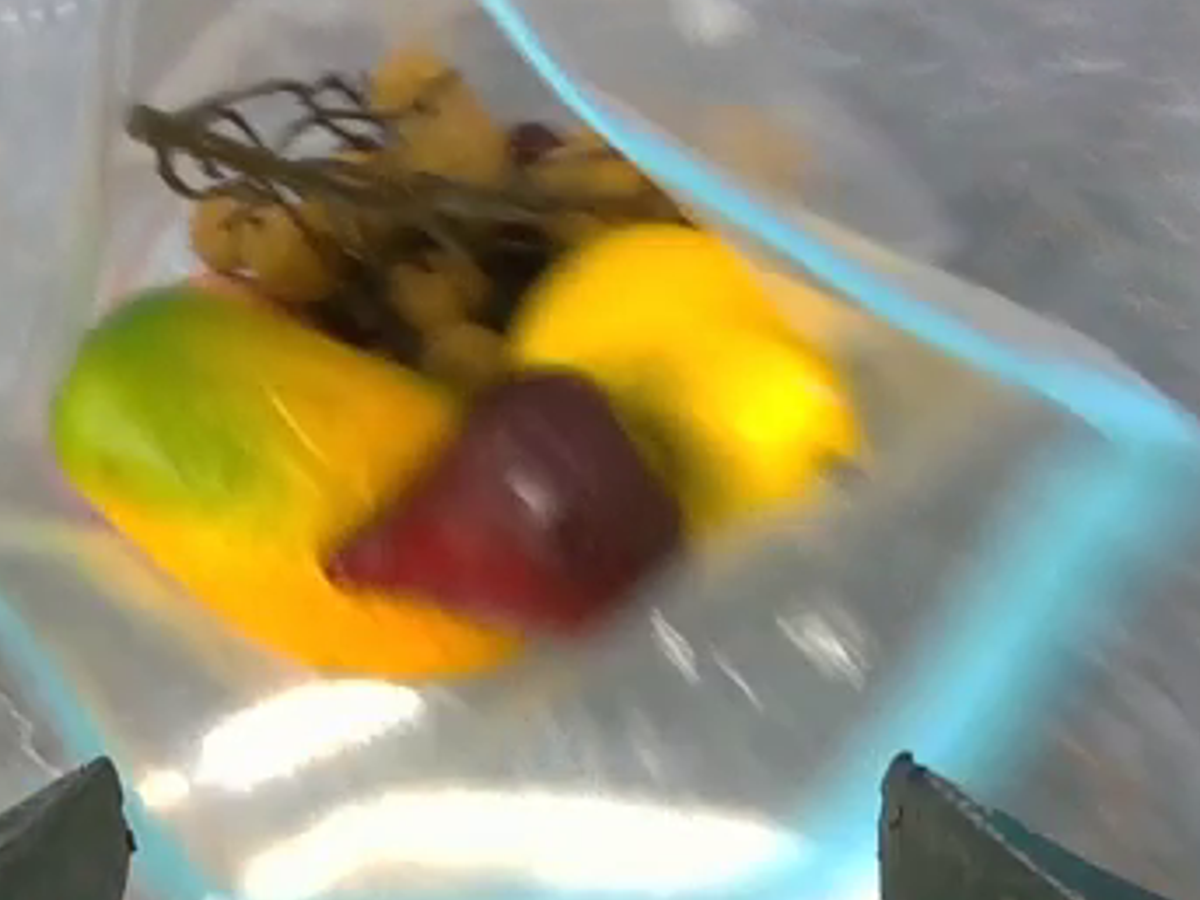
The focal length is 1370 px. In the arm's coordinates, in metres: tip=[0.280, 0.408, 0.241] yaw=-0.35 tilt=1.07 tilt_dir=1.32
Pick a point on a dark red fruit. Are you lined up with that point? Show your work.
Dark red fruit: pixel (530, 530)
Going straight down, the gripper lands at: (635, 839)
Error right in the image: about -0.010 m
Error up in the image: about 0.052 m
Image right, in the arm's axes = (cos(yaw), sin(yaw)) = (cos(-0.35), sin(-0.35)) = (0.939, -0.343)
Image up, in the arm's axes = (-sin(yaw), cos(yaw)) = (0.343, 0.939)
Move = error right * image right + error up * image up = -0.010 * (0.939, -0.343) + 0.052 * (0.343, 0.939) = (0.008, 0.052) m
New position = tip + move = (0.280, 0.408) + (0.008, 0.052) = (0.288, 0.460) m
Distance to move = sqrt(0.008^2 + 0.052^2) = 0.053 m
Lined up (within 0.02 m)? 0.053 >= 0.02, so no
